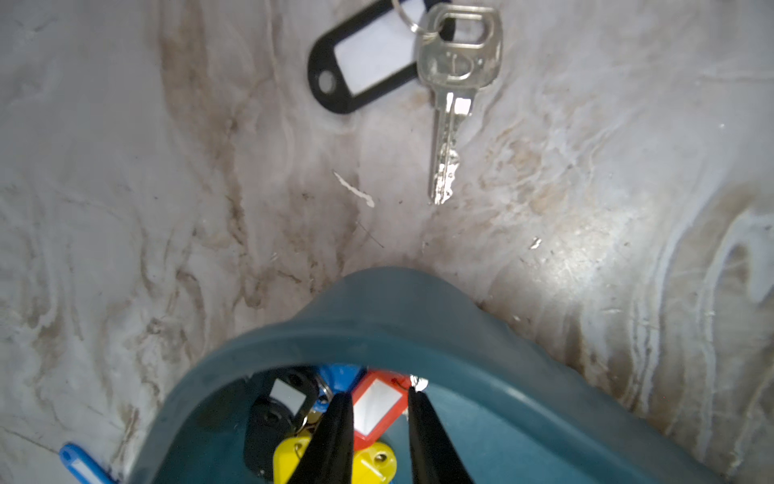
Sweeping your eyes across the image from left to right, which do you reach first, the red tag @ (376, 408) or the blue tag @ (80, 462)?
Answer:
The blue tag
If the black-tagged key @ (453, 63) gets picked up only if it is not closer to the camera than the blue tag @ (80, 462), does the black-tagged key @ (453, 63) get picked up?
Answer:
No
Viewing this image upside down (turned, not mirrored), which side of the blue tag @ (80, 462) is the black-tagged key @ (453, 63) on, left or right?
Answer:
Left
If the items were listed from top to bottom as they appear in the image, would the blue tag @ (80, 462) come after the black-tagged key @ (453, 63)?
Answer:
Yes
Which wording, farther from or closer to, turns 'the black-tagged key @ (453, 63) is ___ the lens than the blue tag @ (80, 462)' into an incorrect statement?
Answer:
Farther from
